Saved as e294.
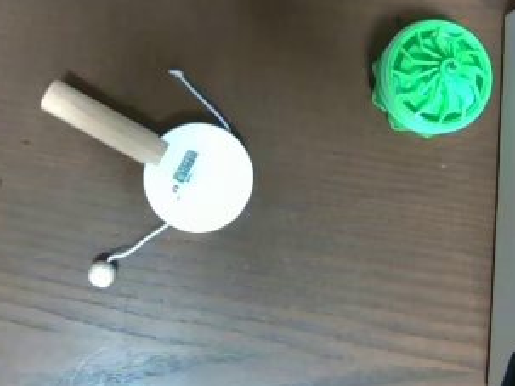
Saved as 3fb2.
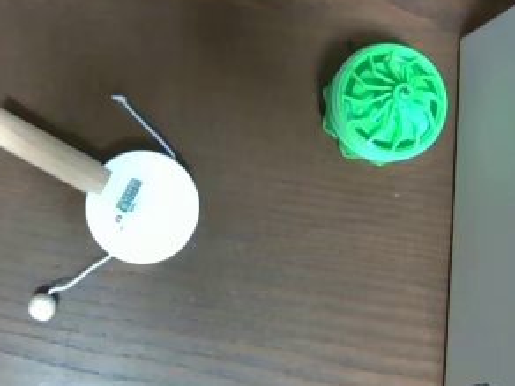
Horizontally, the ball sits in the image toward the left.
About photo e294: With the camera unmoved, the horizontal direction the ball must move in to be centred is right.
